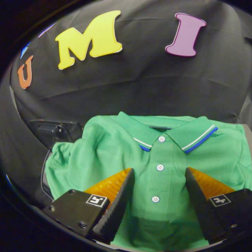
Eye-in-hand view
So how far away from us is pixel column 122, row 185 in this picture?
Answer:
0.096 m
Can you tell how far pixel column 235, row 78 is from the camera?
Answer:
0.271 m
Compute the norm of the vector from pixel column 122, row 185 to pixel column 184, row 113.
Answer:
0.584 m
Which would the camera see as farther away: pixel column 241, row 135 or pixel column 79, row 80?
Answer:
Pixel column 79, row 80
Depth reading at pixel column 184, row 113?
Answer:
0.557 m
